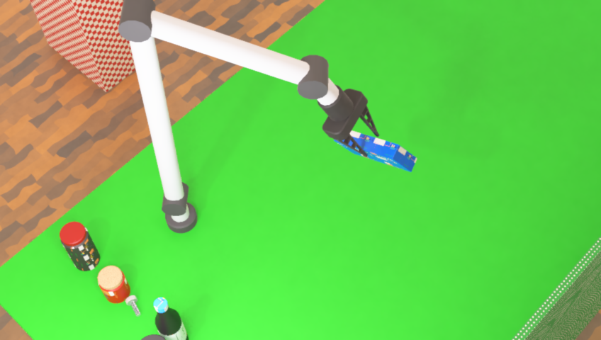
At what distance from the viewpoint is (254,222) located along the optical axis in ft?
7.732

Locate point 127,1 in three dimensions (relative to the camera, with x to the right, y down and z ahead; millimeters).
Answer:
(-330, -321, 1685)

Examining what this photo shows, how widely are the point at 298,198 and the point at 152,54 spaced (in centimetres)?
75.7

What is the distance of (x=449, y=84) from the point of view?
101.44 inches

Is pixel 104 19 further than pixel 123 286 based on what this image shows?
Yes

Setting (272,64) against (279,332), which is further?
(279,332)

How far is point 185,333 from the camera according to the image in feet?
6.997

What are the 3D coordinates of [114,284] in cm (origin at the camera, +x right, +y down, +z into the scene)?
(-45.8, 28.2, 217.1)

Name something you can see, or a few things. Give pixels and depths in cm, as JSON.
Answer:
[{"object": "jar", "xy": [113, 284], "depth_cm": 217.1}]

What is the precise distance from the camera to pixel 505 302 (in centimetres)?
220.2

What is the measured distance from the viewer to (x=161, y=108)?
6.286ft

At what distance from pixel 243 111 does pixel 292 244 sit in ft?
1.513

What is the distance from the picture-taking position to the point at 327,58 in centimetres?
265.0

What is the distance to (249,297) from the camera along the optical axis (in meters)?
2.241

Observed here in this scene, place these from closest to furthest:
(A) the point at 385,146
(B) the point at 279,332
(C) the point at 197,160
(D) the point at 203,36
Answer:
(D) the point at 203,36, (A) the point at 385,146, (B) the point at 279,332, (C) the point at 197,160

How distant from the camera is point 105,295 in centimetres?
220.8

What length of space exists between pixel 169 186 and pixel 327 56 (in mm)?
735

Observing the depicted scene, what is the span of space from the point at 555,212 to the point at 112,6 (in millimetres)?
1815
